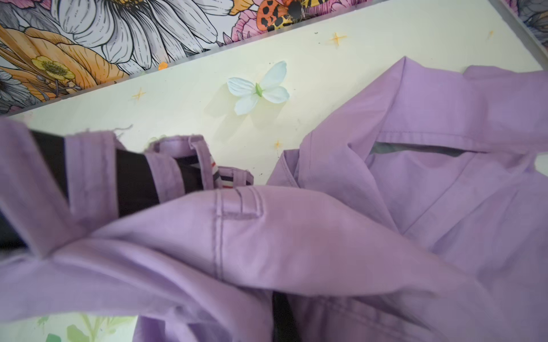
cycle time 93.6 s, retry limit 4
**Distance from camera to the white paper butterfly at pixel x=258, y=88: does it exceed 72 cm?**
no

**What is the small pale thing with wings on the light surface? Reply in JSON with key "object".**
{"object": "butterfly"}

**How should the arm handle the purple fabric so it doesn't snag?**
Pinch a single fold gently and lift slowly, keeping clear of the loose straps.

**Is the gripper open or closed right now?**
I can't tell, since the gripper's jaws aren't clearly visible among the fabric.

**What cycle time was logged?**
The logged cycle time was 93.6 s.

